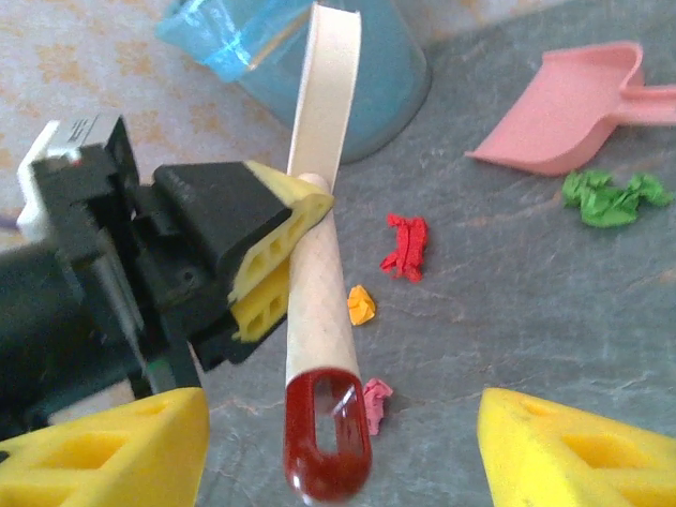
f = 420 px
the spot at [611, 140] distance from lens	0.360 meters
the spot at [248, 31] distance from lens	0.430 meters
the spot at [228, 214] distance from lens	0.145 meters
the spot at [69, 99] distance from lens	0.538 meters
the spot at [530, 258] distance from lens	0.355 meters
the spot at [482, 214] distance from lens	0.412 meters
